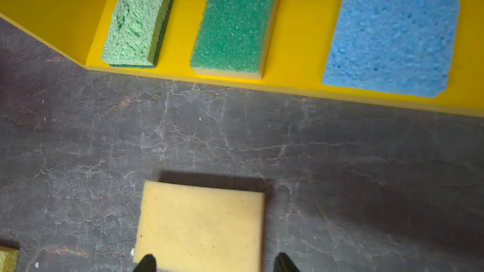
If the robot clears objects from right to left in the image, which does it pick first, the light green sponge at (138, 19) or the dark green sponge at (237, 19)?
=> The dark green sponge.
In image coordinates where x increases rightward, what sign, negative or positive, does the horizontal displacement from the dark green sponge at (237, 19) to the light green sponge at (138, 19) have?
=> Negative.
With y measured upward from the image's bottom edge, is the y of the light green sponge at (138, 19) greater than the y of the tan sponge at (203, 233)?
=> Yes.
